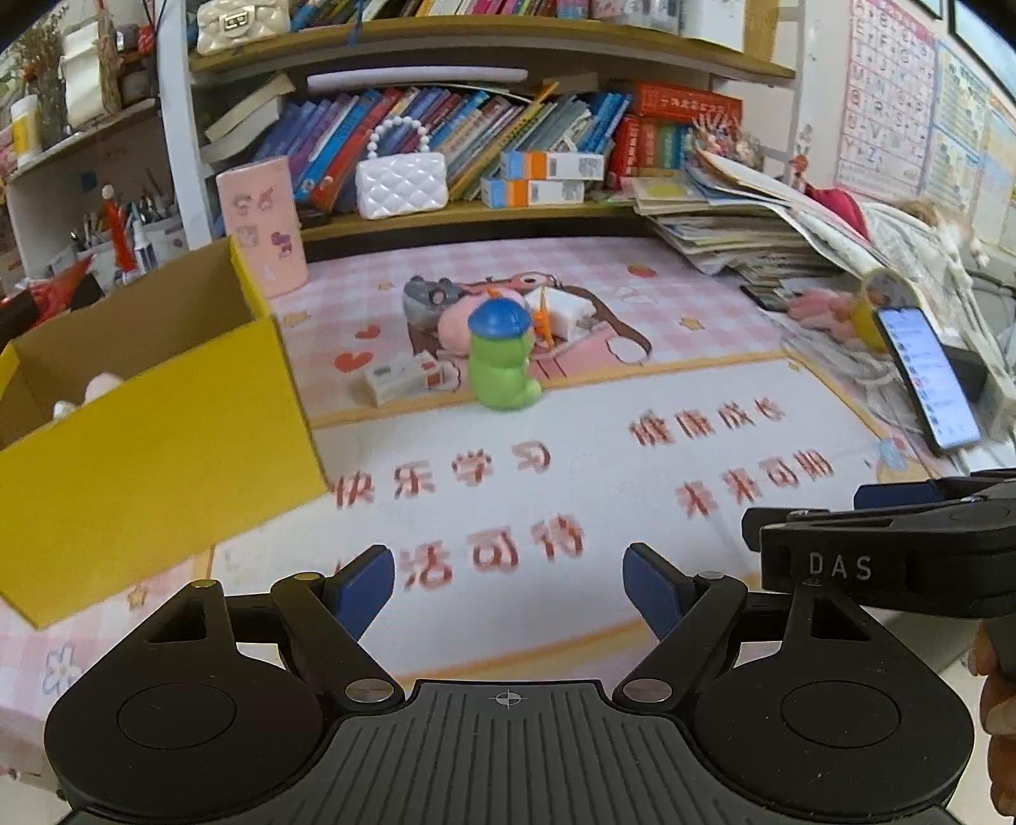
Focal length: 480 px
Not the length, the width: how wide is the blue cap?

4.0 cm

whats closer to the camera the open yellow cardboard box or the flat packet

the open yellow cardboard box

Next, the distance between the blue cap at (500, 317) and the grey toy at (428, 297).

10.8 cm

What's the depth of the blue cap in this frame?

28.9 cm

Tell me: the grey toy or the pink cup, which is nearer the camera?

the grey toy

Work out how far the pink cup at (260, 224) is from the flat packet at (403, 377).

29.1 cm

